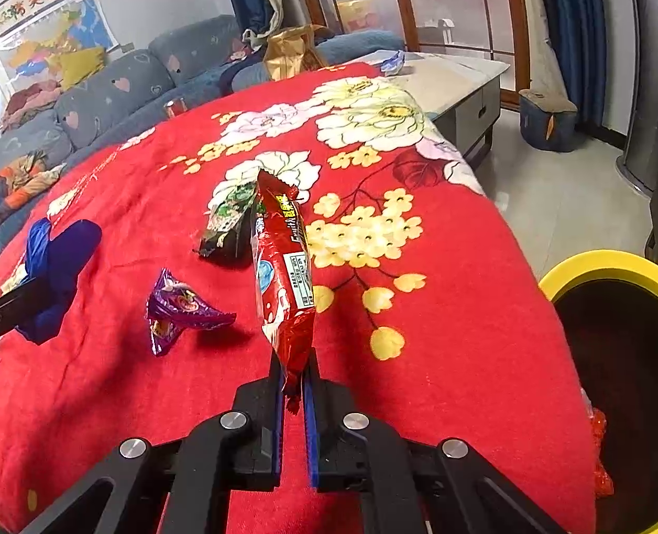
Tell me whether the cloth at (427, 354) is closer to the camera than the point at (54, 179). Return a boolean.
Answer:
true
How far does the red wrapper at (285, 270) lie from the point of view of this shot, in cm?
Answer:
11.9cm
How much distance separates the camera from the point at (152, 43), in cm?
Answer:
198.5cm
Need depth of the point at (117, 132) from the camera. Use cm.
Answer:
159.6cm
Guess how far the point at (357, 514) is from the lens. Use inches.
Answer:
3.8in
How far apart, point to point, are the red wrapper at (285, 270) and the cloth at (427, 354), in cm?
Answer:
7.8cm
